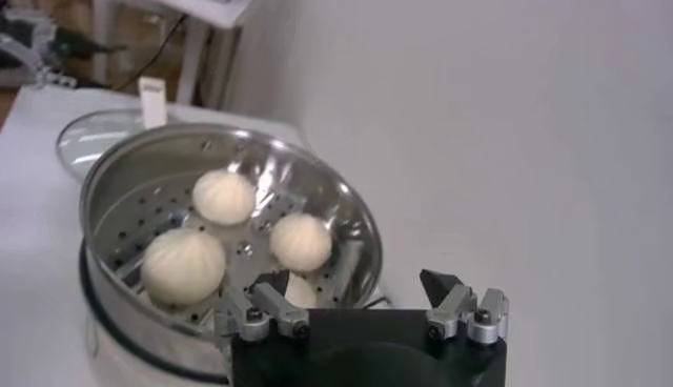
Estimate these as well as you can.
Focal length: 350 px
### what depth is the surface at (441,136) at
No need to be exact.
23 in

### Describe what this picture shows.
A robot gripper is held over a metal steamer with pale round buns inside, set against a plain light background.

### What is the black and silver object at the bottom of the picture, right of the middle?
It is a gripper with two jaws.

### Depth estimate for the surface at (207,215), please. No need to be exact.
16 in

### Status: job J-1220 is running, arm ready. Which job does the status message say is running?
The job running is J-1220.

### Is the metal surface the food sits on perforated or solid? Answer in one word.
Perforated

